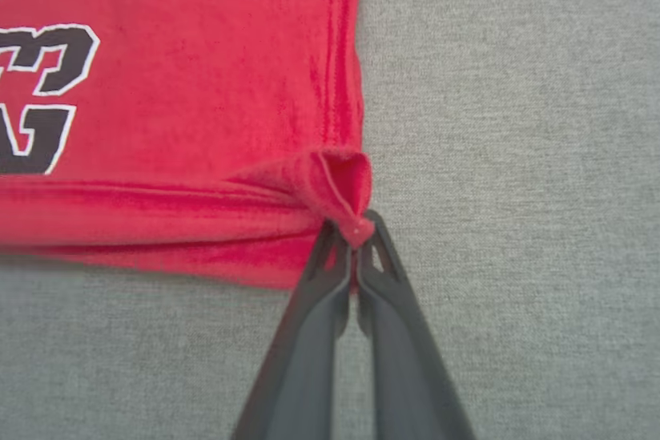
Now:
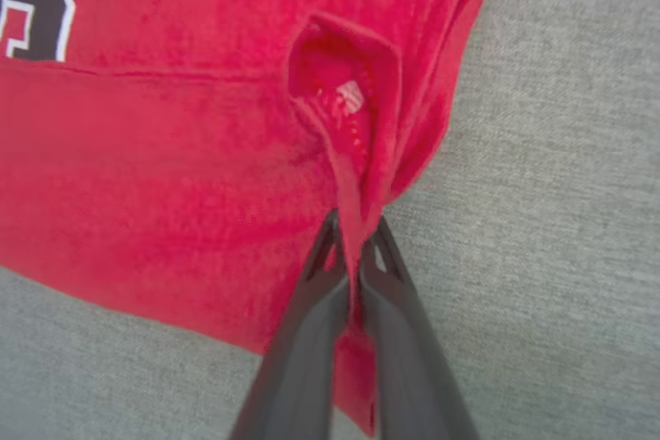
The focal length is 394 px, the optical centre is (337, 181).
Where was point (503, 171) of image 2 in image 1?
[390, 77]
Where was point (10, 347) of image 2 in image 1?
[9, 313]
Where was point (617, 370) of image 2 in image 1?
[497, 176]
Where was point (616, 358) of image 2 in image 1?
[494, 168]
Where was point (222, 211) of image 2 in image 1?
[209, 135]
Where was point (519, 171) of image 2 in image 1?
[399, 75]
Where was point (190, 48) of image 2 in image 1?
[182, 47]
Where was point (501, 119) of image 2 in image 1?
[382, 51]
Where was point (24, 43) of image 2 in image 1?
[57, 68]
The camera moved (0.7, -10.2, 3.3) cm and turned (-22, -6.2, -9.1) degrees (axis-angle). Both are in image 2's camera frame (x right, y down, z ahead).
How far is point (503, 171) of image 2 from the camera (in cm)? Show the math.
In image 1: (390, 77)
Lens distortion: small
With the camera's turn undone = (390, 77) rotated by (22, 6.2, 9.1) degrees = (484, -102)
Shift in y = -102 - 171 = -273 px
Pixels from centre = -102 - 181 = -283 px
Depth = (focal length * move down - pixels from centre * move ahead) / shift = (394 * (-10.2) - (-283) * 3.3) / (-273) = (-4018.8 - (-933.9)) / (-273) = -3084.9 / (-273) = 11.3 cm
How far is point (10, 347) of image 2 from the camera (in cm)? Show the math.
In image 1: (9, 313)
Lens distortion: too large to triangulate
Depth by eye ~ 15.7 cm
